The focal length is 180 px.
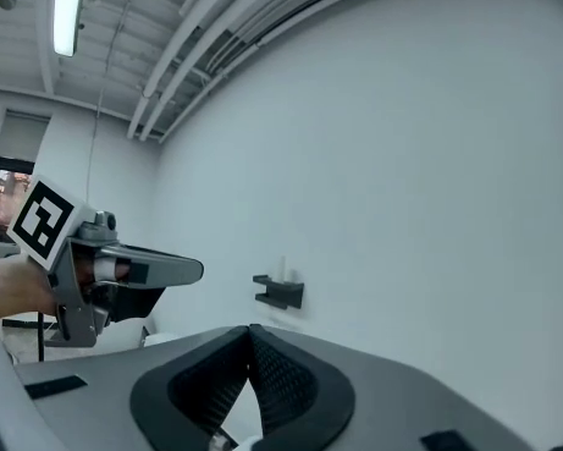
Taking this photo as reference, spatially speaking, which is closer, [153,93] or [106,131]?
[153,93]

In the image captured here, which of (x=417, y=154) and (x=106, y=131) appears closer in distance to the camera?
(x=417, y=154)

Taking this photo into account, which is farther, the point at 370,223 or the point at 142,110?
the point at 142,110

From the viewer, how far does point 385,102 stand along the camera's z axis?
546mm

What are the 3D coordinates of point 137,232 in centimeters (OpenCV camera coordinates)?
(-181.7, 7.7, 191.9)

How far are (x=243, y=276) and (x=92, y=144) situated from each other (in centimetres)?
252.3

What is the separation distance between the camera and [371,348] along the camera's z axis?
46.4cm

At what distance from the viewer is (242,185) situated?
929 mm

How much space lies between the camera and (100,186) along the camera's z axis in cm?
157.1

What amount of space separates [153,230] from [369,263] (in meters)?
2.190

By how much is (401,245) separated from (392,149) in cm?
28.6

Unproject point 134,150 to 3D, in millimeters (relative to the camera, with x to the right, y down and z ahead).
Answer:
(-1902, -1034, 1911)

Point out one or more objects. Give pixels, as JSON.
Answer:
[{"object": "holder", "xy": [279, 289]}]

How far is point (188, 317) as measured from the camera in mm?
1076

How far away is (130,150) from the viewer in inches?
73.12

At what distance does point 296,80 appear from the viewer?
80.6 centimetres

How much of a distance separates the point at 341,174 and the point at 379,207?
0.170 m

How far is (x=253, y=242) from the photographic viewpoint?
820 mm
